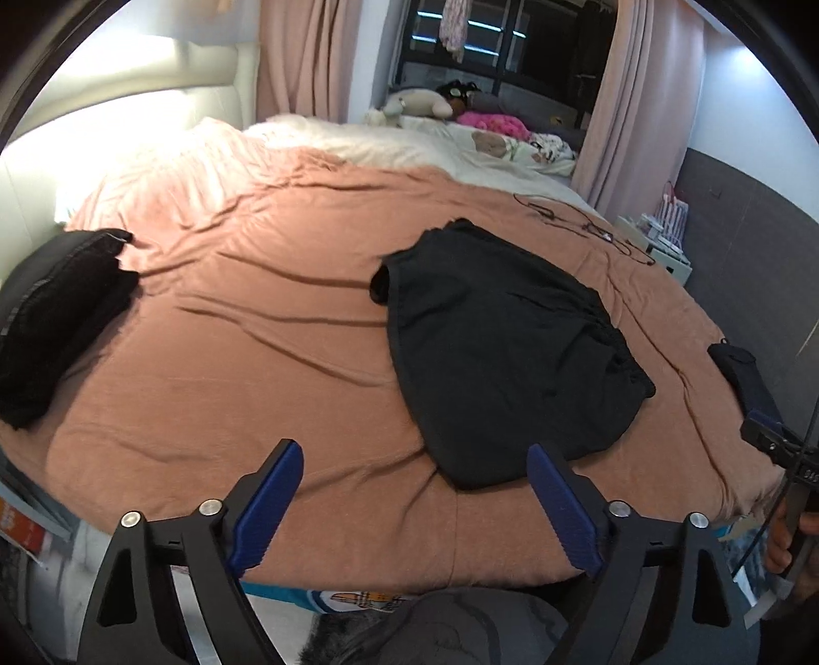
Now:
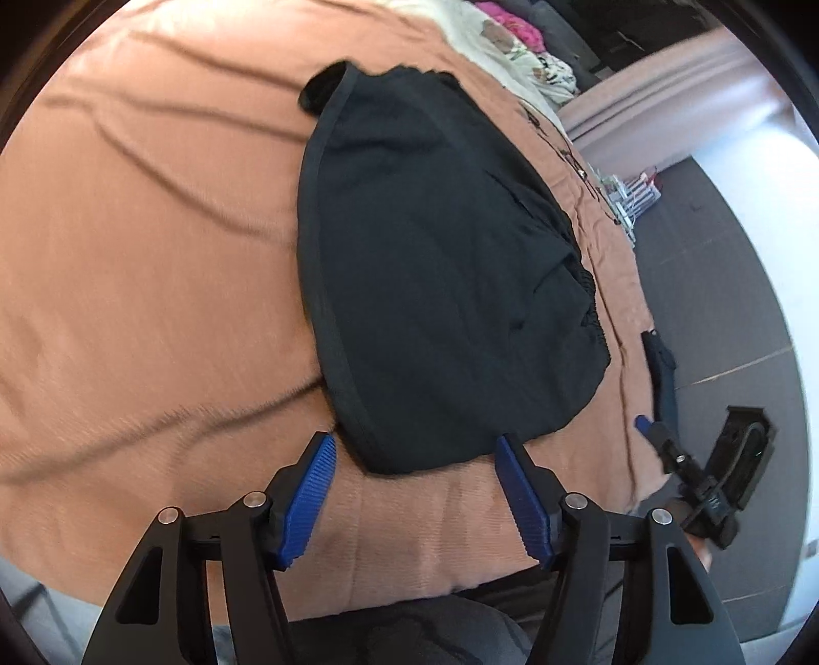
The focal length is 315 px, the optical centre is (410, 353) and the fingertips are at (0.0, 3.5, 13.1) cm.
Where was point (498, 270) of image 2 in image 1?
[522, 365]
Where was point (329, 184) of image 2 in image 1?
[407, 348]
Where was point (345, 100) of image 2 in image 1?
[398, 292]
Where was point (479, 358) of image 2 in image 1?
[517, 420]
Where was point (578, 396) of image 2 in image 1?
[615, 424]
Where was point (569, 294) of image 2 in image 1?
[591, 355]
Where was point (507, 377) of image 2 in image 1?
[541, 425]
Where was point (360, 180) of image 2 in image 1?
[423, 342]
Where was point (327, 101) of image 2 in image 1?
[388, 295]
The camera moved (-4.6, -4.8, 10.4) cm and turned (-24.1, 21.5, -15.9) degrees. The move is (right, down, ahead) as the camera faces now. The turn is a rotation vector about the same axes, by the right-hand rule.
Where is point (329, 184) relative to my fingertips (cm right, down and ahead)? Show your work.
Same point in image 1: (407, 348)
Lens distortion: too large to triangulate
Depth ≈ 13.7 cm
Right of the camera ≈ -4.1 cm
Down from the camera ≈ -8.5 cm
From the fingertips = (right, down, depth) - fingertips = (-4.1, -8.5, 13.7) - (0.0, 3.5, 13.1) = (-4.1, -12.0, 0.6) cm
If I closed now, would that point be between the fingertips? no
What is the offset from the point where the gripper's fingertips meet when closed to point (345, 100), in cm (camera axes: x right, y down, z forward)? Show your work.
Same point in image 1: (398, 292)
Lens distortion: too large to triangulate
Depth ≈ 15.2 cm
Right of the camera ≈ -4.2 cm
Down from the camera ≈ -16.6 cm
From the fingertips = (right, down, depth) - fingertips = (-4.2, -16.6, 15.2) - (0.0, 3.5, 13.1) = (-4.2, -20.1, 2.1) cm
If I closed now, would that point be between the fingertips? no
